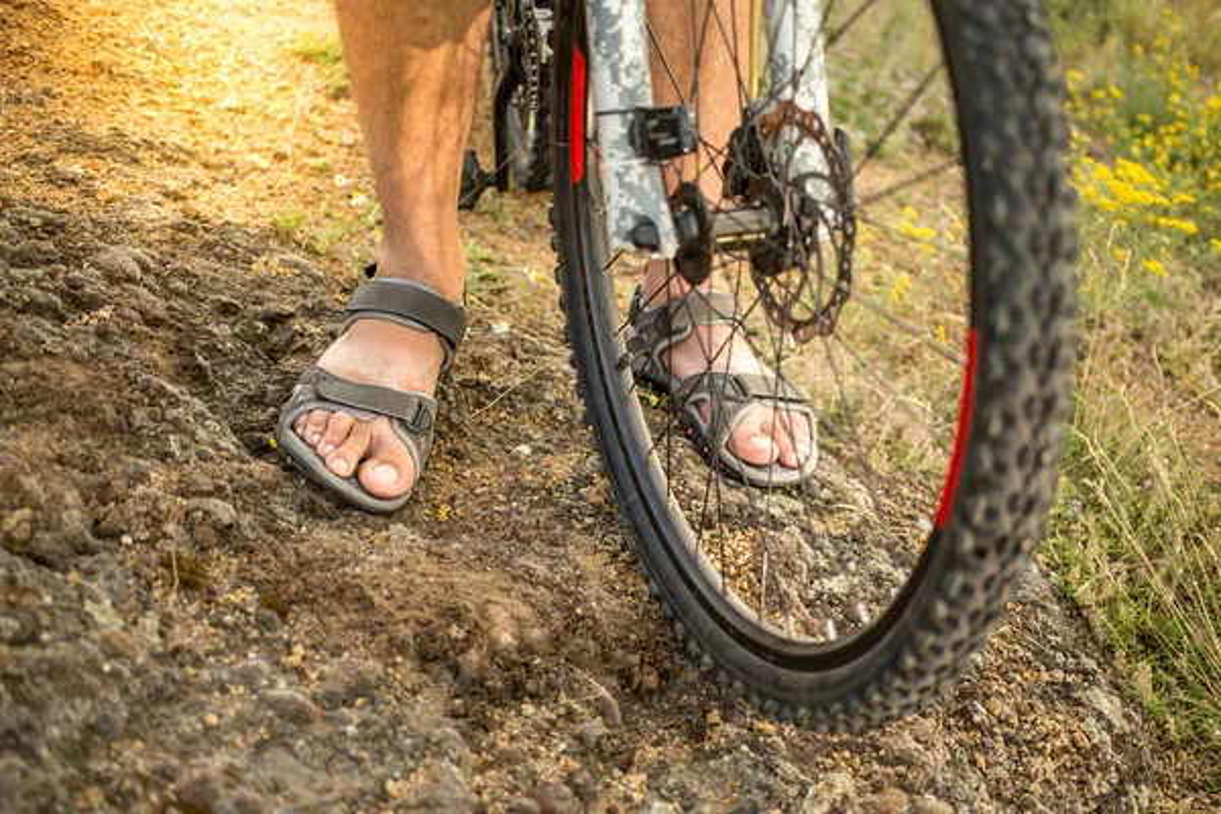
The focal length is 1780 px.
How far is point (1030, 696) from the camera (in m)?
1.45
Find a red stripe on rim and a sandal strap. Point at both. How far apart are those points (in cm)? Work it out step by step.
Red stripe on rim: pixel (959, 434), depth: about 111.2 cm
Sandal strap: pixel (365, 410), depth: about 146.4 cm
Difference in the image plane: about 42.0 cm
Depth difference = 146.4 - 111.2 = 35.2 cm
Distance = sqrt(difference in the image plane^2 + depth difference^2) = sqrt(42.0^2 + 35.2^2) = 54.8 cm
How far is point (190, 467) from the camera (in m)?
1.38
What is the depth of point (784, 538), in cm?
149.8
